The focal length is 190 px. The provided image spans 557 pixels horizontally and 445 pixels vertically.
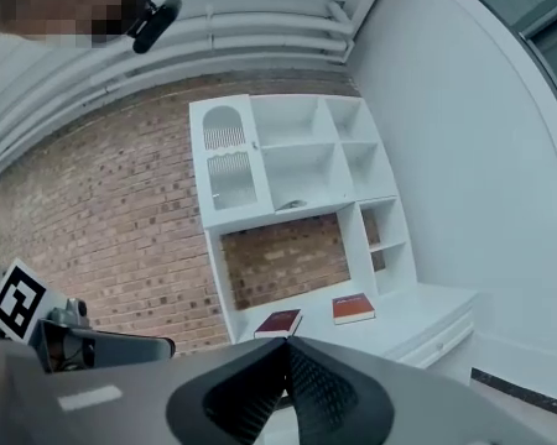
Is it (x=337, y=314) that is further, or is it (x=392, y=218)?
(x=392, y=218)

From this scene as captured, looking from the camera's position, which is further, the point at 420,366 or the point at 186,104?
the point at 186,104

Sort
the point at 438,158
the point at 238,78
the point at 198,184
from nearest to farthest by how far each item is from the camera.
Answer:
1. the point at 198,184
2. the point at 438,158
3. the point at 238,78

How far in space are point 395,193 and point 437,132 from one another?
459 mm

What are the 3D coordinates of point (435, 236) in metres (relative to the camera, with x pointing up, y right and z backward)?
(-0.065, 0.968, -0.947)

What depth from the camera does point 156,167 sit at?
1.06m

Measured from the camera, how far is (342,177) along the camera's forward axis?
0.93 m

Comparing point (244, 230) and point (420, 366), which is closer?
point (420, 366)

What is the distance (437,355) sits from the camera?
0.42 metres

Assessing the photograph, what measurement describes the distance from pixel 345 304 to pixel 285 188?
0.70 metres

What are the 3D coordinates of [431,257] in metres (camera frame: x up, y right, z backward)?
(-0.206, 0.986, -0.981)

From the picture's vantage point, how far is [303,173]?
1.10m

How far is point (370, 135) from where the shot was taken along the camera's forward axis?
1.00m

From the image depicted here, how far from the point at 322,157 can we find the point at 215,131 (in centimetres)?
58.7

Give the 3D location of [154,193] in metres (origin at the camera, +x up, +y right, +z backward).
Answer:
(0.189, -0.748, -1.026)

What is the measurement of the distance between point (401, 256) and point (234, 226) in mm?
920

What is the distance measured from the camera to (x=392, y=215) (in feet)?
3.15

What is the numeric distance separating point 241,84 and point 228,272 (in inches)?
52.76

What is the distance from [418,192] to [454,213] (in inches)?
11.02

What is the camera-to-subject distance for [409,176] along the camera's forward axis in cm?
109.4

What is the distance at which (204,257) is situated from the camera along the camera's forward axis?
1.00 metres

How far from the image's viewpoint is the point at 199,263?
0.99 m

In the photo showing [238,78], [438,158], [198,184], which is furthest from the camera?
[238,78]
